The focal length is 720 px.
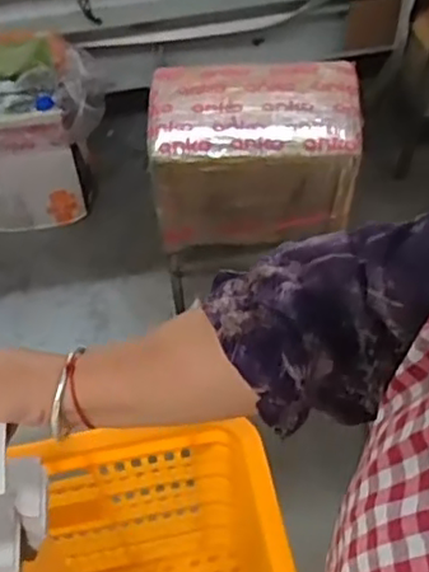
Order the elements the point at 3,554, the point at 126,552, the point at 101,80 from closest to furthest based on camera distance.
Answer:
the point at 3,554
the point at 126,552
the point at 101,80

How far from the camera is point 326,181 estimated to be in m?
1.247

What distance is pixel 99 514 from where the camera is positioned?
2.551 ft

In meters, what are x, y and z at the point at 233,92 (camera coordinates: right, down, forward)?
(0.032, -0.337, 1.290)

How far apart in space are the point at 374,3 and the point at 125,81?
643mm

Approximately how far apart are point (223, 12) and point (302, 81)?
489 mm

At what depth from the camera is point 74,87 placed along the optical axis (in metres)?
1.528

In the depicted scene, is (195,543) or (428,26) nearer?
(195,543)

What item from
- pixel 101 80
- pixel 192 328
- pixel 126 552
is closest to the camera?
pixel 192 328

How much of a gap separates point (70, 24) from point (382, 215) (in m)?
0.879

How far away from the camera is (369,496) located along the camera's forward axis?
1.053ft

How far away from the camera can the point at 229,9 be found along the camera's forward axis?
171.4cm

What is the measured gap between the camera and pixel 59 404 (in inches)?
18.86

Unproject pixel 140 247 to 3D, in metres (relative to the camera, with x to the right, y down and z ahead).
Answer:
(-0.189, -0.097, 1.842)

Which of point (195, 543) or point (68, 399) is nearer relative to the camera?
point (68, 399)

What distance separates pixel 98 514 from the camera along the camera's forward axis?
0.776m

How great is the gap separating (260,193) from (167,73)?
0.289m

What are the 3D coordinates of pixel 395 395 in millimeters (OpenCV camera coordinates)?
(89, 55, 357)

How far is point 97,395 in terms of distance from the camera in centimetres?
46.7

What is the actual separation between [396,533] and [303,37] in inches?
68.91

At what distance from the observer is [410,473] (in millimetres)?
305

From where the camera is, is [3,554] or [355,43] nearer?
[3,554]

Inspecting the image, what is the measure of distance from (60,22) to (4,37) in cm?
12.8
